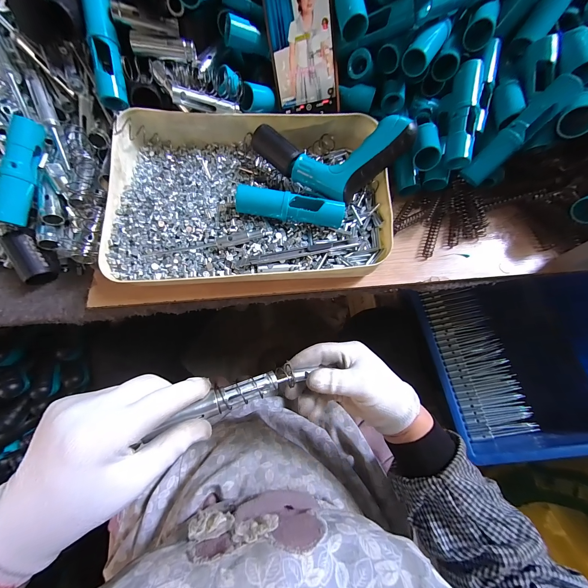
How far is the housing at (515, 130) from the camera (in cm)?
29.9
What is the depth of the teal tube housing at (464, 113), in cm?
30.9
